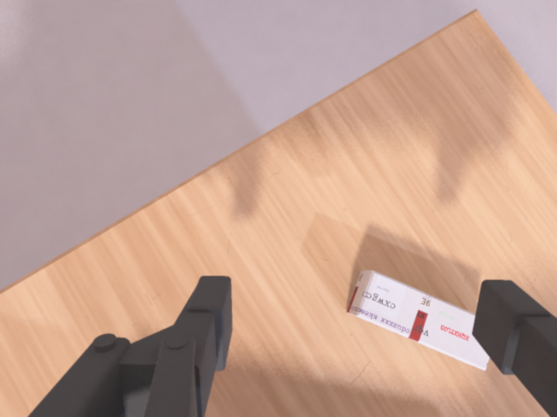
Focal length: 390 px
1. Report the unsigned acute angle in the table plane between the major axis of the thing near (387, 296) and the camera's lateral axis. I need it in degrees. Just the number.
23
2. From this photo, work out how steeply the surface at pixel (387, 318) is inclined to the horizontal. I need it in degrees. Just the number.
0
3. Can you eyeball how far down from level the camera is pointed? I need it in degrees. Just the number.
79
